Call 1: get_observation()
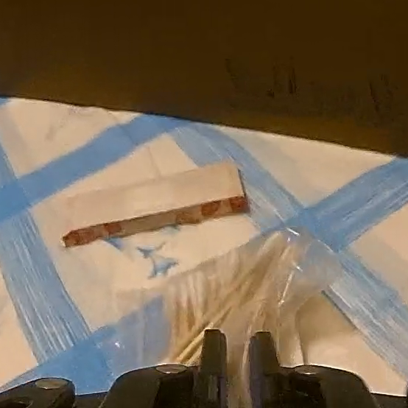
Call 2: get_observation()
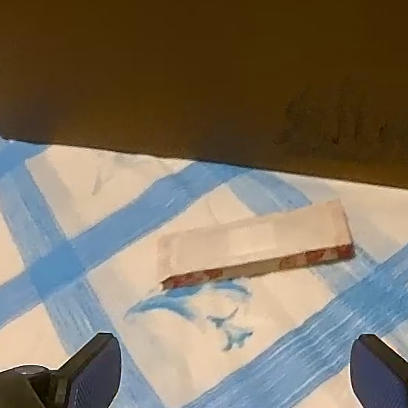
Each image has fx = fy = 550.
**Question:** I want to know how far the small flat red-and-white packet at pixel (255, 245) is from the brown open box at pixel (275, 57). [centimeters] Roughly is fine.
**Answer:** Best guess: 8 cm.

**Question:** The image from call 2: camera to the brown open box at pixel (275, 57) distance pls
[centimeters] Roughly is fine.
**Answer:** Close to 23 cm.

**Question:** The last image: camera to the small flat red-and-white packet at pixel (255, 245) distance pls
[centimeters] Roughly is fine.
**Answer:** I'd estimate 25 cm.

